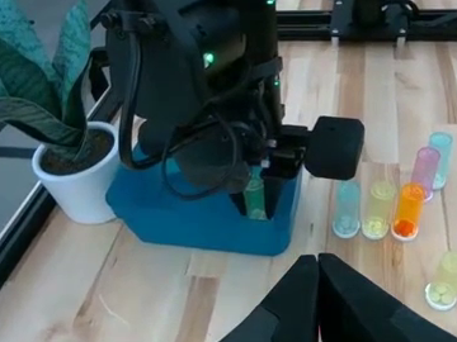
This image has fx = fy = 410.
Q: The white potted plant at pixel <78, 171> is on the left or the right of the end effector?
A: left
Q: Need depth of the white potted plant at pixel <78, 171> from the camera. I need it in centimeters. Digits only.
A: 42.8
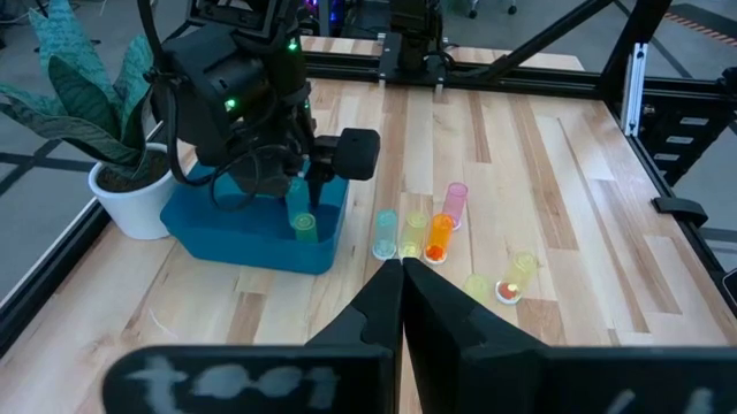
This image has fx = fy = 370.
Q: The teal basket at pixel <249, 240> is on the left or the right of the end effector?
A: left
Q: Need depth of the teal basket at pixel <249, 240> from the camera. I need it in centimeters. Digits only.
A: 37.6
